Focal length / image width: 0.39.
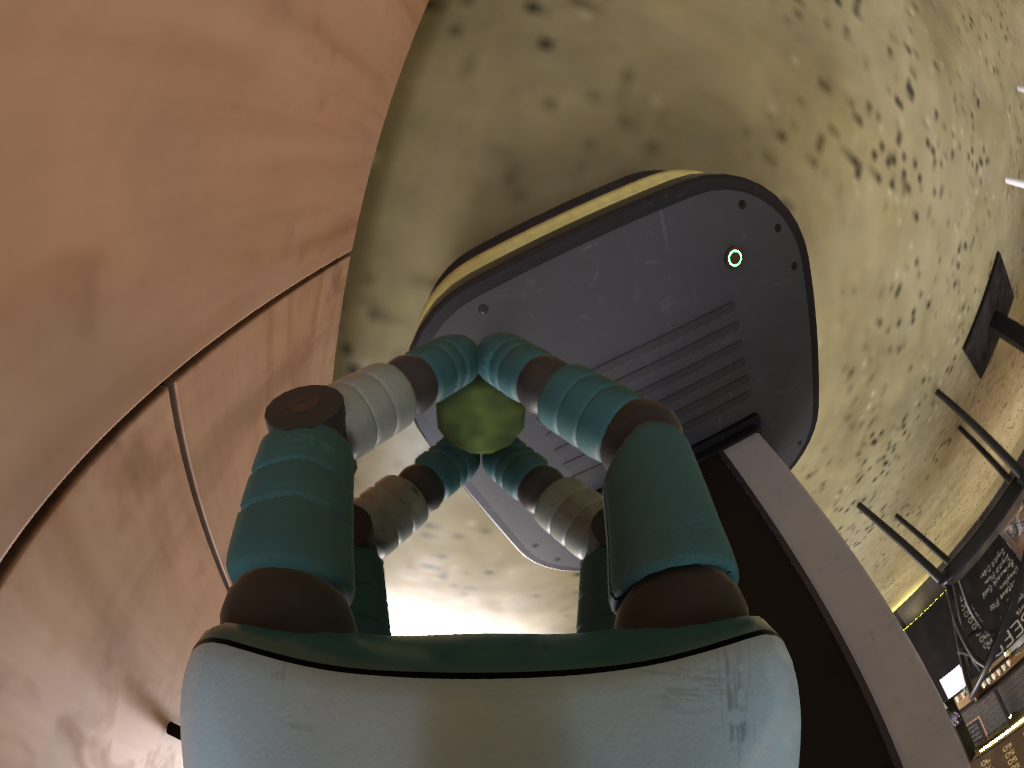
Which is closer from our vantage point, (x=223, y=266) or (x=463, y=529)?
(x=223, y=266)

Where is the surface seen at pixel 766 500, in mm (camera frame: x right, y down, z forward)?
(243, 111, 313)

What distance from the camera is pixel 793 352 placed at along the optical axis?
0.356 meters

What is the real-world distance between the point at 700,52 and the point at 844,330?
61.2 centimetres

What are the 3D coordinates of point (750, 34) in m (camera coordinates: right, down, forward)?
(0.371, -0.544, 0.361)

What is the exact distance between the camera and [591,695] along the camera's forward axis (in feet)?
0.086

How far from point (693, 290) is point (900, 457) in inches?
52.30

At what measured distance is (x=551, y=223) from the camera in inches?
14.17

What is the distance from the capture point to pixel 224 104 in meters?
0.110

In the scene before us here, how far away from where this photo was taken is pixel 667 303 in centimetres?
32.4

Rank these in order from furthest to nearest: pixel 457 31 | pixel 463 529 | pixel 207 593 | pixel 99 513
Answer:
1. pixel 463 529
2. pixel 457 31
3. pixel 207 593
4. pixel 99 513

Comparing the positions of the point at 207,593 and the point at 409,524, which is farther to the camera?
the point at 207,593

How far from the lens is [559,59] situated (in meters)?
0.400

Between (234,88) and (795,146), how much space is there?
731 mm

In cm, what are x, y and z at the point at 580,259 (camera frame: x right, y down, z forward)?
(5.5, -10.0, 30.3)

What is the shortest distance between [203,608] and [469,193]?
1.758 feet

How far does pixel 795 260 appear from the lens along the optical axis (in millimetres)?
306

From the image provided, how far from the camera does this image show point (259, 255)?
0.202 metres

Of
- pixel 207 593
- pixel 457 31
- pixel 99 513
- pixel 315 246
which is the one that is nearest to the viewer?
pixel 99 513

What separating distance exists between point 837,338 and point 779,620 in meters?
0.686

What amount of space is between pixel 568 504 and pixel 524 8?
0.592 meters

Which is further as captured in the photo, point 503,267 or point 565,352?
point 565,352

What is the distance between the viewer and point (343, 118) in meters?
0.243
